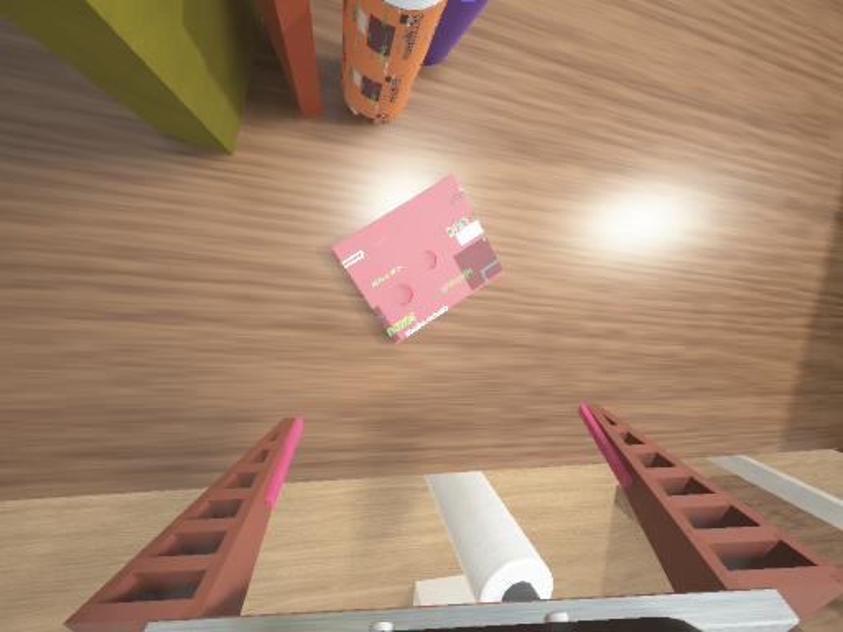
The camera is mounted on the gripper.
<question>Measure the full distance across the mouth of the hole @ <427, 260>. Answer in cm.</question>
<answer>approximately 1.7 cm</answer>
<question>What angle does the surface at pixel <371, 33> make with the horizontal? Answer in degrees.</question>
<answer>approximately 90 degrees</answer>
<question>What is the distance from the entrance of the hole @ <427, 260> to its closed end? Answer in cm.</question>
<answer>approximately 0.3 cm</answer>
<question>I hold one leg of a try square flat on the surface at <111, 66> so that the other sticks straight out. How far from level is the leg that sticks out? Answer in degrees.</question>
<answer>approximately 0 degrees</answer>
